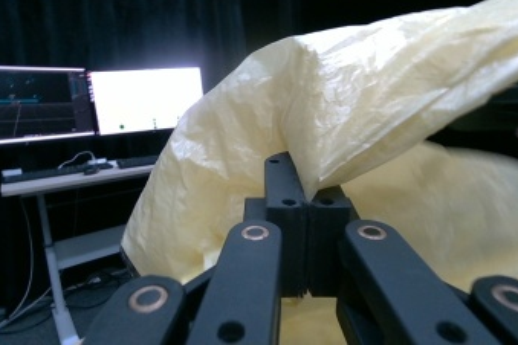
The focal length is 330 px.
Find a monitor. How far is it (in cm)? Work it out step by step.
Pixel: (3, 104)
Edges: (15, 67), (15, 142)
Span in the image = 142 − 67 = 75 px
True span ≈ 33.7 cm
Distance from the camera = focal length × true span ÷ span in the image = 330 × 33.7 ÷ 75 = 148.3 cm
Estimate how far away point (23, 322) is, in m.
1.593
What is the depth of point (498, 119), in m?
0.174
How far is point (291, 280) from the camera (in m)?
0.082
